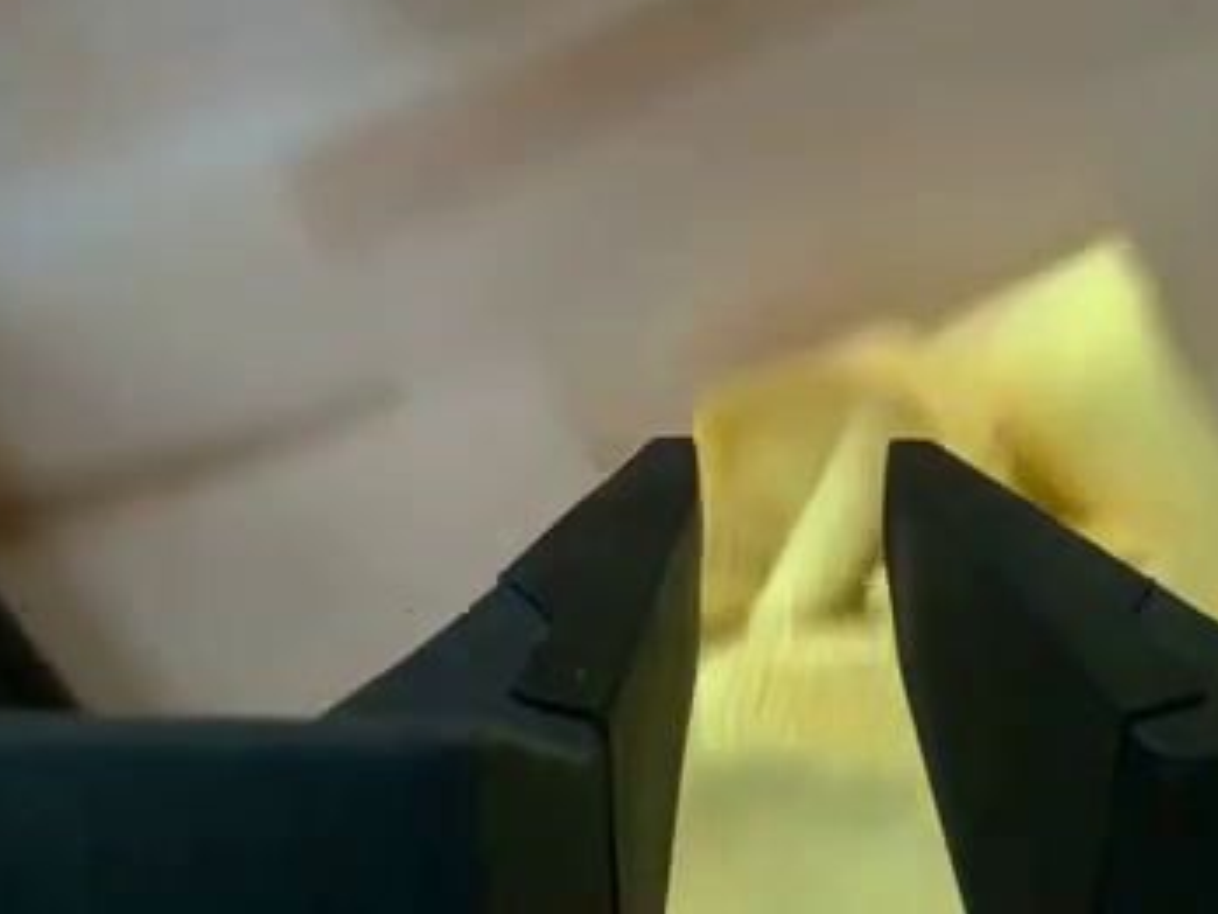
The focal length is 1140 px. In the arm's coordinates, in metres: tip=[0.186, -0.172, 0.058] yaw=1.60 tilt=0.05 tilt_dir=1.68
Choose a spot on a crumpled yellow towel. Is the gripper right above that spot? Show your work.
Crumpled yellow towel: at (1044, 449)
Going straight down, the gripper lands at: (751, 296)
Gap right in the picture ≈ 0.042 m
Gap up in the picture ≈ -0.021 m
Picture right, in the arm's axes = (cos(yaw), sin(yaw)) = (cos(1.60), sin(1.60)) = (-0.029, 1.000)
Picture up, in the arm's axes = (-sin(yaw), cos(yaw)) = (-1.000, -0.029)
Move = gap right * picture right + gap up * picture up = 0.042 * (-0.029, 1.000) + (-0.021) * (-1.000, -0.029) = (0.020, 0.043) m
Target = tip + move = (0.186, -0.172) + (0.020, 0.043) = (0.206, -0.129) m
Distance to move = sqrt(0.020^2 + 0.043^2) = 0.047 m
Lined up (within 0.02 m)? 0.047 >= 0.02, so no
